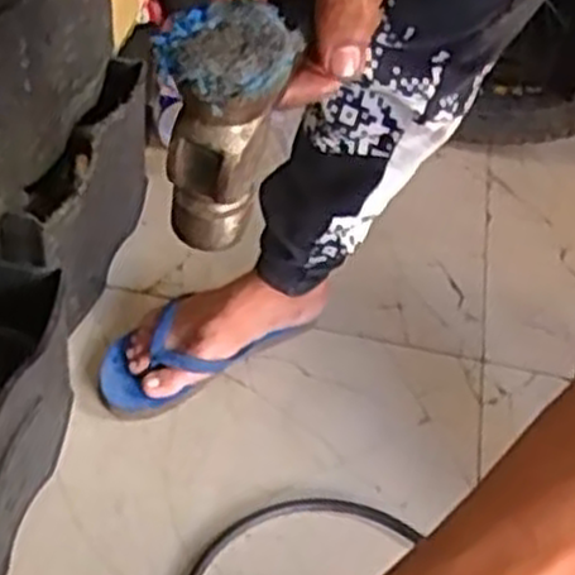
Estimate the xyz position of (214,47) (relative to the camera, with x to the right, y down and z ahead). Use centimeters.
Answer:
(-2.6, -8.4, 32.2)

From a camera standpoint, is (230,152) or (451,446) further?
(451,446)

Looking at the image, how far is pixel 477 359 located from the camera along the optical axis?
1077mm

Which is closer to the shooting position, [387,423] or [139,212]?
[387,423]

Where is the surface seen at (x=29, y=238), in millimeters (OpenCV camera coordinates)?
(-253, -49, 919)

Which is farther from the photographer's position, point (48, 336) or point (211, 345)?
point (211, 345)

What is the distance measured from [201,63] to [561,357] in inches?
34.11

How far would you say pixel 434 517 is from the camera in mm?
938

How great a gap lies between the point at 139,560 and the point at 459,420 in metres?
0.364

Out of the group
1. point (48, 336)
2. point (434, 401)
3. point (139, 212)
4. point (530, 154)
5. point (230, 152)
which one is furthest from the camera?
point (530, 154)

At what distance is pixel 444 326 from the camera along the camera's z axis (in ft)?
3.629

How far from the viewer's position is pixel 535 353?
1092 mm

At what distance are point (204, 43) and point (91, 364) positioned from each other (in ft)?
2.431

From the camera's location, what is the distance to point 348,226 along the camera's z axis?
0.943m

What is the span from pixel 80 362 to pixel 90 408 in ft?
0.176

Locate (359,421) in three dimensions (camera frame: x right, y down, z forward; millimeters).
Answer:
(76, 141, 1007)

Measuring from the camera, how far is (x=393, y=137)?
832mm

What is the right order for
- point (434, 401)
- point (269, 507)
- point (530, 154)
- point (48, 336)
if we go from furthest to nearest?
point (530, 154) > point (434, 401) > point (269, 507) > point (48, 336)

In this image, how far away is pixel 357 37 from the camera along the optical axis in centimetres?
40.3

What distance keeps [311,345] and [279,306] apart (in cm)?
8.1

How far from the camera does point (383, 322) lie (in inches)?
43.53

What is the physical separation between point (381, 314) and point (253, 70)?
32.00 inches

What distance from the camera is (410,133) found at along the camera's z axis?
827 mm
